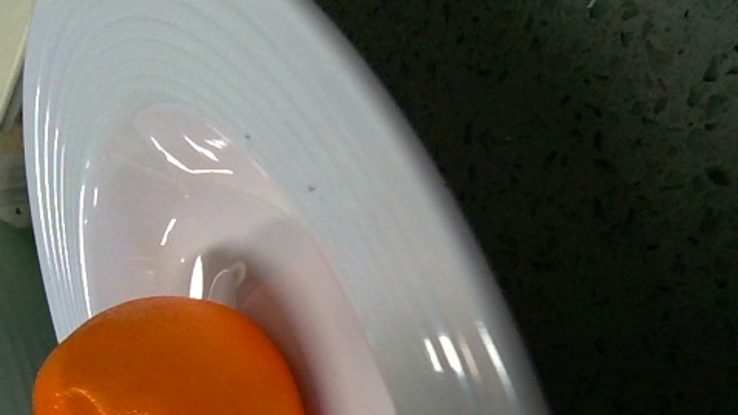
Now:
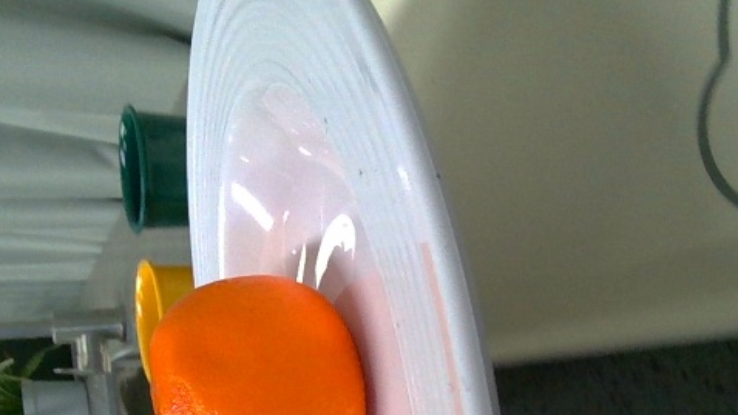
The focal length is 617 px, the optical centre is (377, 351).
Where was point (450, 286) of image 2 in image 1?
moved
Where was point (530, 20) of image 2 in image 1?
out of view
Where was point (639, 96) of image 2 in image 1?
out of view
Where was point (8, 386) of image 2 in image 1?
out of view
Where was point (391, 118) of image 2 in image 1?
moved
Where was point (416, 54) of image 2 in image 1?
out of view
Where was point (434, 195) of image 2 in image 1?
moved
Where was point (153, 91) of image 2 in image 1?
out of view
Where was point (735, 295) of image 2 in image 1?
out of view
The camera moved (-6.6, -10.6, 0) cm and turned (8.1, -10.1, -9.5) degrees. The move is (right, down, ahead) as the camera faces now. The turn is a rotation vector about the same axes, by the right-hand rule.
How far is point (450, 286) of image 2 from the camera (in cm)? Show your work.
Same point in image 1: it moved, so can't triangulate
Estimated depth ≈ 6.5 cm
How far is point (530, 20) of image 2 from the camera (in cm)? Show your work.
Same point in image 1: out of view, so can't triangulate
Estimated depth ≈ 16.9 cm
